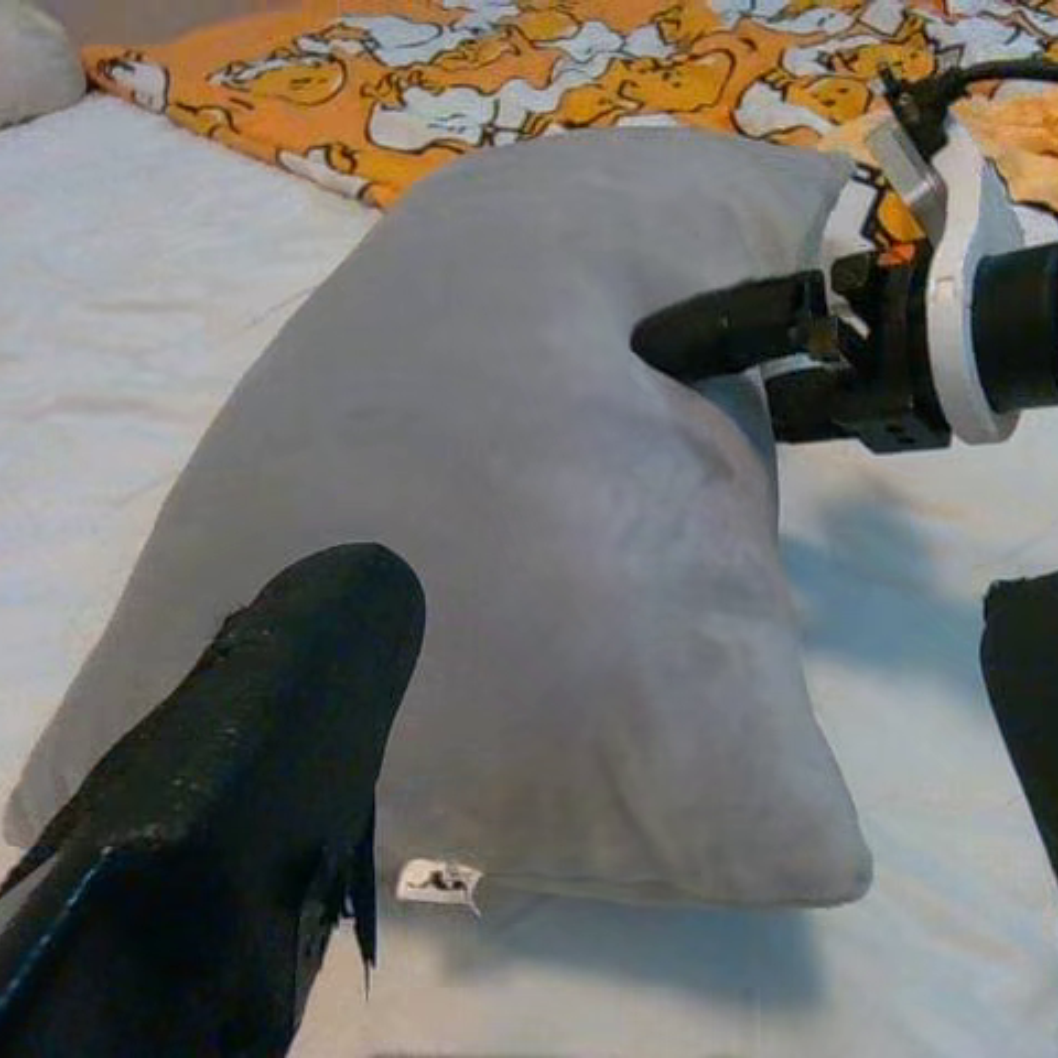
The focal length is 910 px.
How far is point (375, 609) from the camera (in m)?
0.09
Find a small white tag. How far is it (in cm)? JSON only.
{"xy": [435, 880], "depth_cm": 25.9}
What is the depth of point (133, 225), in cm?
70.8
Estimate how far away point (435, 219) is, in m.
0.37
